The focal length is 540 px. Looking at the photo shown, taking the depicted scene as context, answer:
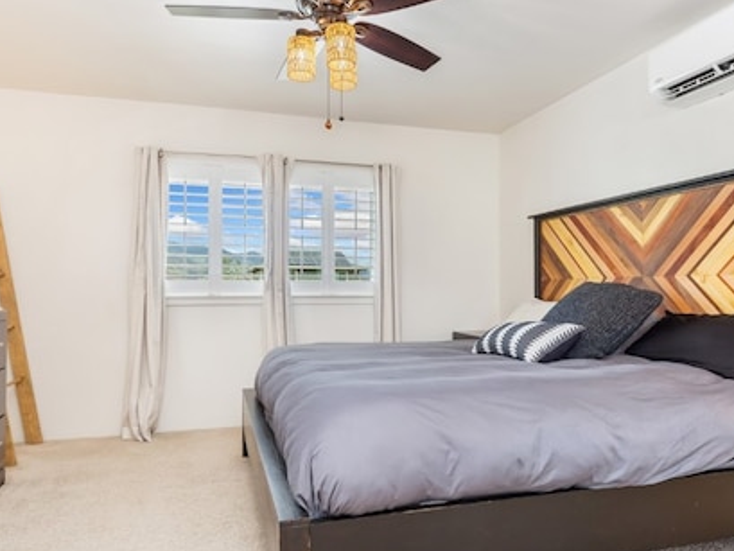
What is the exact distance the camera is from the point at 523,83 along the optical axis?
3.64 m

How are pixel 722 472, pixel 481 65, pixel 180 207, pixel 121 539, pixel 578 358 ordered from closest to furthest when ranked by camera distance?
pixel 722 472 < pixel 121 539 < pixel 578 358 < pixel 481 65 < pixel 180 207

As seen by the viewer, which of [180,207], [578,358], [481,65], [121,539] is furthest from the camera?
[180,207]

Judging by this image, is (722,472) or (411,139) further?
(411,139)

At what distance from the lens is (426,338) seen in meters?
4.54

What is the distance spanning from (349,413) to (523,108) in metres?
3.33

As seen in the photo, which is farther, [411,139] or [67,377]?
[411,139]

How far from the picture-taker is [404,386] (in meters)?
1.74

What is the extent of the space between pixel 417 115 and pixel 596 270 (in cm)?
180

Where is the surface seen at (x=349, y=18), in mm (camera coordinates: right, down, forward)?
(-72, -1011, 2164)

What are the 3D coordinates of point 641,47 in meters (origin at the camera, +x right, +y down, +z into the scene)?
(1.55, -1.29, 3.12)

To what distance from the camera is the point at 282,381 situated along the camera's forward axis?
2248 mm

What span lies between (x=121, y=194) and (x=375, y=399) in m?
3.06

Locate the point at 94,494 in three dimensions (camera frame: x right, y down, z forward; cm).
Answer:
(-138, 111, 267)

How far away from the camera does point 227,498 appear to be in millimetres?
2608

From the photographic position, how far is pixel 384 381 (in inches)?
73.1

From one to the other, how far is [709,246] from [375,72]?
2.13 metres

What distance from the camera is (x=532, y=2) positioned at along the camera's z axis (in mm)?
2621

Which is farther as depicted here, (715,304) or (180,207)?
(180,207)

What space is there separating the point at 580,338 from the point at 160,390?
2824 mm

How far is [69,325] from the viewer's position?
12.3 ft

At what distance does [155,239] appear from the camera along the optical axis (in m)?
3.83

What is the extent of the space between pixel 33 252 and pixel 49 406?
3.55 feet
